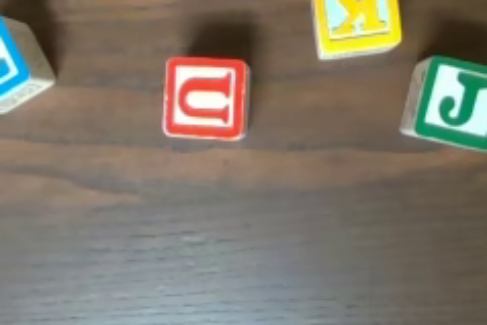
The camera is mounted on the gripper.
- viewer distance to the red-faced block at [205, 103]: 0.252 meters.
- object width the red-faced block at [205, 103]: 0.031 meters.
